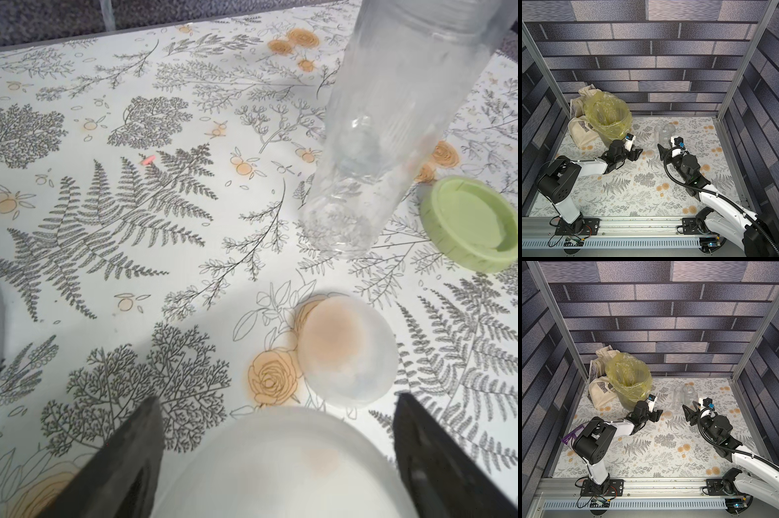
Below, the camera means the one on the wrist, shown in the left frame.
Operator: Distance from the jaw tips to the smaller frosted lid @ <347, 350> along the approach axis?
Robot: 7.3 centimetres.
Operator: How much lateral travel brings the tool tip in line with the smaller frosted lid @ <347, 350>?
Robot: Right 4.1 centimetres.
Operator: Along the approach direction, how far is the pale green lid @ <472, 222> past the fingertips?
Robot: 17.5 centimetres.
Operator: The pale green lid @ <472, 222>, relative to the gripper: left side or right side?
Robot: Right.
